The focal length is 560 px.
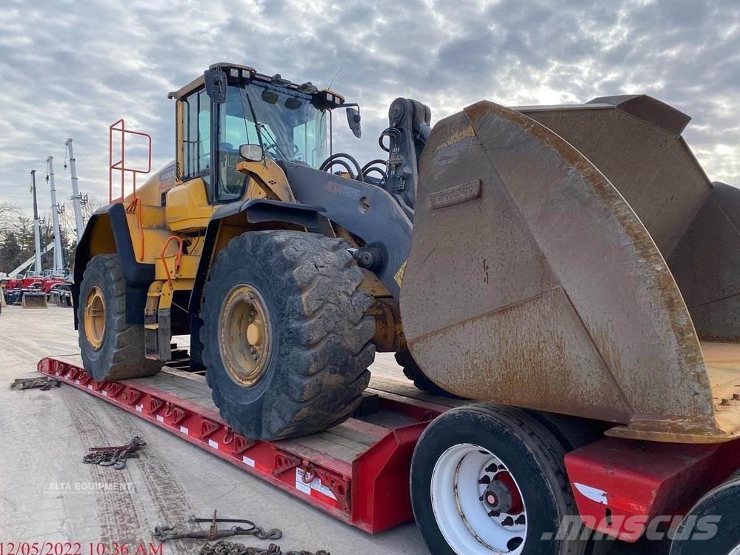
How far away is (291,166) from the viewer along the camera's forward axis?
492cm

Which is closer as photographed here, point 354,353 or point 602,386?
point 602,386

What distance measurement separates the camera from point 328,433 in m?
3.96

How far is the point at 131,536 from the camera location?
125 inches

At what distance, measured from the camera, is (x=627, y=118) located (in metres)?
2.98

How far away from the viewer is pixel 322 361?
337 cm

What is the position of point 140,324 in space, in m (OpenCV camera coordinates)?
(-2.47, 0.50, 6.05)

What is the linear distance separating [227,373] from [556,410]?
2570mm

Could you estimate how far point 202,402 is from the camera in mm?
5076

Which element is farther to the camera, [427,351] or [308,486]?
[308,486]

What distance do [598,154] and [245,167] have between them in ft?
9.77

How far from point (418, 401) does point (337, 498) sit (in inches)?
67.3

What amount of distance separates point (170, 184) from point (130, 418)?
101 inches

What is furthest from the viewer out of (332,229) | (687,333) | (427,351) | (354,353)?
(332,229)

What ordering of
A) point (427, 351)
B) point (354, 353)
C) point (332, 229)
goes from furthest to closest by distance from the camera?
point (332, 229), point (354, 353), point (427, 351)

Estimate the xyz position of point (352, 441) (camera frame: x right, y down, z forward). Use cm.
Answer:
(-12, 112, 383)

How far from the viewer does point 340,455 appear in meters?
3.49

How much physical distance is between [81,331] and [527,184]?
6294mm

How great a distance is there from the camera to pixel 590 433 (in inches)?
98.0

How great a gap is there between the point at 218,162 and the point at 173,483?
2800 millimetres

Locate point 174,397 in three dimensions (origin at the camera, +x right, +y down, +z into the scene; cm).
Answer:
(-183, 112, 526)

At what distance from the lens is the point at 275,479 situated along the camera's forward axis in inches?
148

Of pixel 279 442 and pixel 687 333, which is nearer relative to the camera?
pixel 687 333
